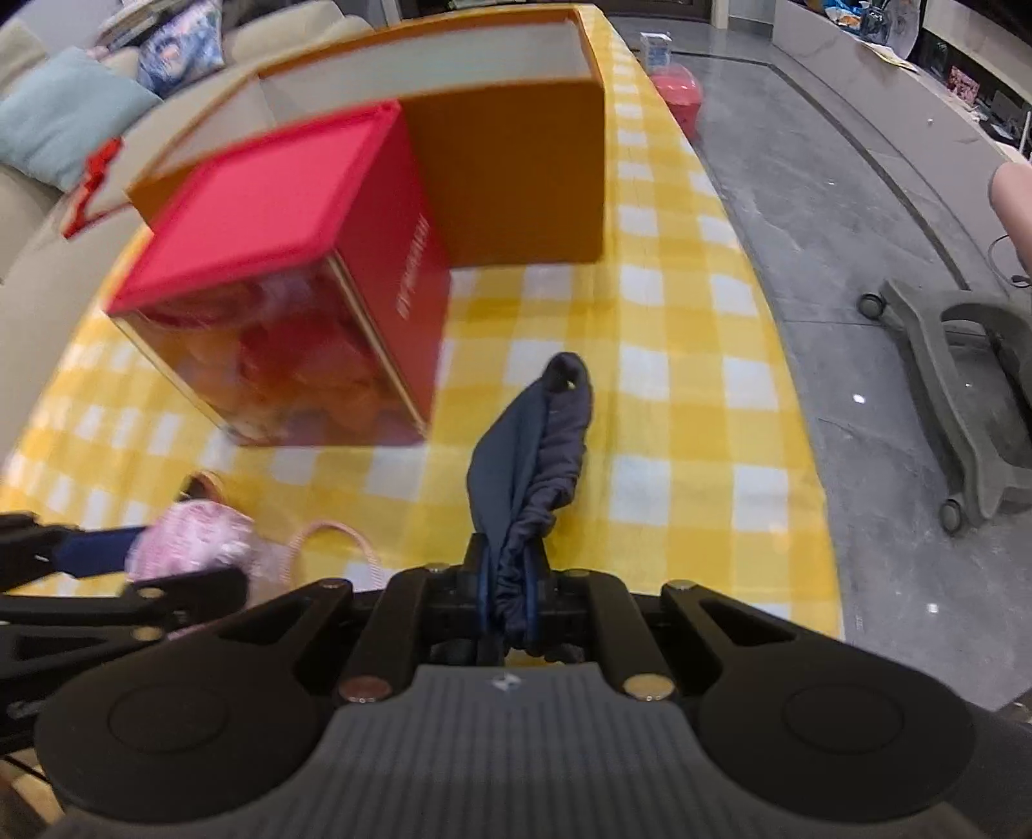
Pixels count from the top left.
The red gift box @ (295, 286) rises 4.5 inches from the table.
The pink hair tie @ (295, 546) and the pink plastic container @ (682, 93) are 47.9 inches apart.
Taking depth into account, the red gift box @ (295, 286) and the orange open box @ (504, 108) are 5.1 inches apart.
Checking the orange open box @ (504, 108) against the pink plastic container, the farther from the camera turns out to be the pink plastic container.
